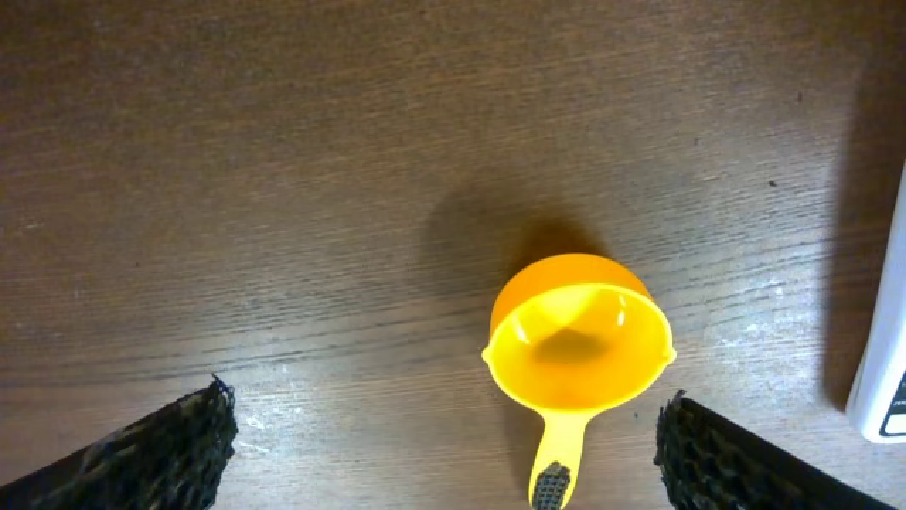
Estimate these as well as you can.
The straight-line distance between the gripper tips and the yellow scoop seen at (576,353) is 11 centimetres.
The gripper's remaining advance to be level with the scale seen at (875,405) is 7 centimetres.
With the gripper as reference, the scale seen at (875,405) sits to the right.
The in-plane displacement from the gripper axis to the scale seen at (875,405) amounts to 17 centimetres right and 7 centimetres down.
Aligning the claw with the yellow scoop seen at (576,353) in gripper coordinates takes 5 centimetres right and 5 centimetres down.
